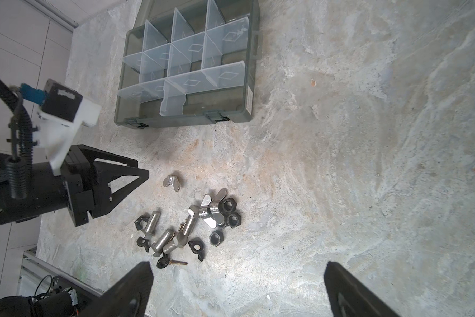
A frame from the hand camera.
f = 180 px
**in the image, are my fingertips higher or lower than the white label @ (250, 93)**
lower

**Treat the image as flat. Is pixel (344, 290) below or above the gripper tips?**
below

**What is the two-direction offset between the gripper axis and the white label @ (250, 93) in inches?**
0.9 inches right, 2.5 inches up

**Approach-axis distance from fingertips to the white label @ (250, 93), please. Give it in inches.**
9.3 inches

